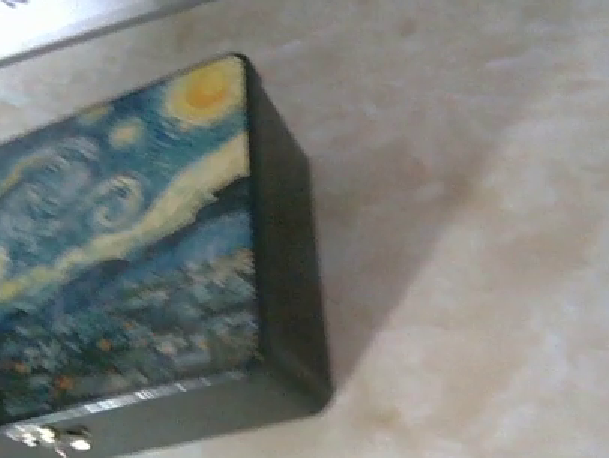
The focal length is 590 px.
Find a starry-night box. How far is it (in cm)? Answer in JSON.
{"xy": [99, 287], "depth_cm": 27.2}
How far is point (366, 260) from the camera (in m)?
0.332
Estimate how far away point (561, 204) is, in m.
0.307
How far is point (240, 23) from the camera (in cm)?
44.7
